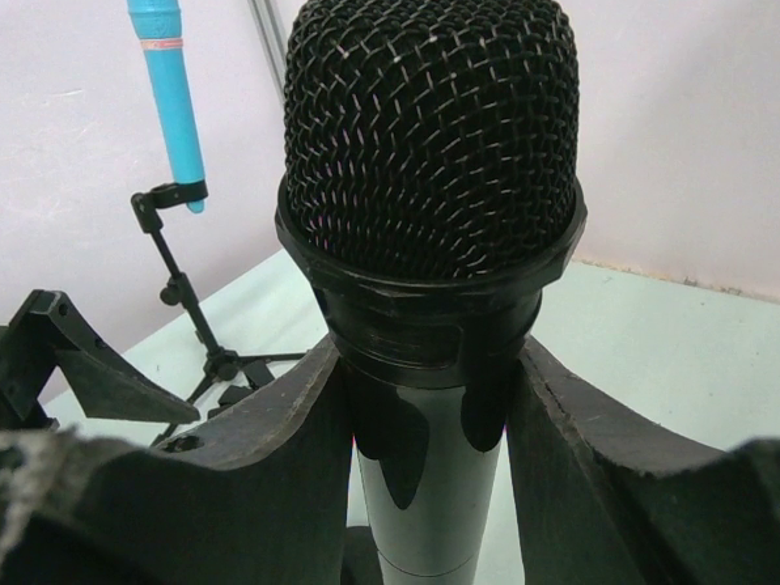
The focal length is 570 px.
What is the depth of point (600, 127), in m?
0.68
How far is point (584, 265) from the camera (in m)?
0.77
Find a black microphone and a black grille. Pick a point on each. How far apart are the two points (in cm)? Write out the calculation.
Black microphone: at (429, 221), depth ≈ 8.1 cm
Black grille: at (433, 64), depth ≈ 7.2 cm
Offset in the image plane ≈ 1.9 cm
Depth offset = 8.1 - 7.2 = 0.9 cm
Straight-line distance = √(offset in the image plane² + depth offset²) = √(1.9² + 0.9²) = 2.1 cm
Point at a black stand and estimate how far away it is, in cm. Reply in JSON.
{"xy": [168, 195], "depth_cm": 57.7}
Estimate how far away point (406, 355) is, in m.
0.10
